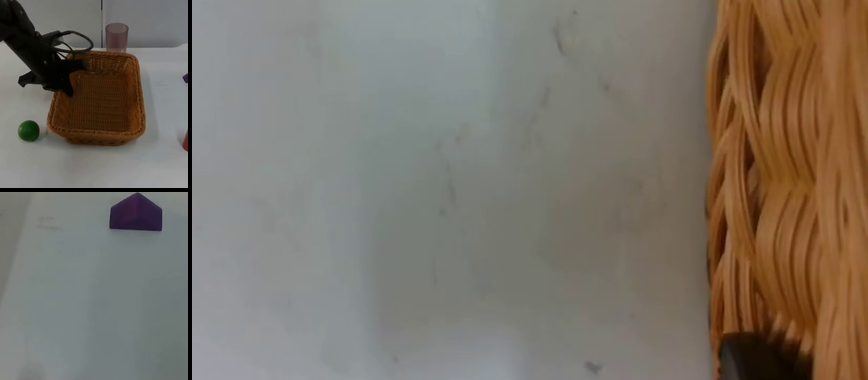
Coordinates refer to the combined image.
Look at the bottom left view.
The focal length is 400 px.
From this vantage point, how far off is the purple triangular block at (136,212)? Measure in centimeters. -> 42.6 cm
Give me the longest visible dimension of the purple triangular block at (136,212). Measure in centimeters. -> 5.9 cm
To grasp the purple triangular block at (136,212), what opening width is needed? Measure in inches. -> 1.5 in
